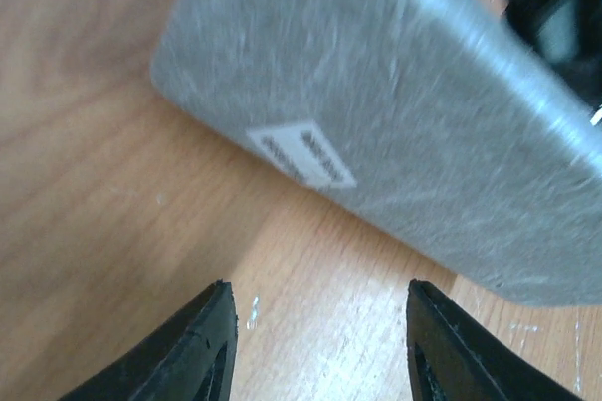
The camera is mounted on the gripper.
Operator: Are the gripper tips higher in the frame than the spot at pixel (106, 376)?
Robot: yes
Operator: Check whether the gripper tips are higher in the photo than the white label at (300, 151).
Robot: no
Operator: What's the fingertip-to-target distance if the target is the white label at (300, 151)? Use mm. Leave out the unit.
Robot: 38
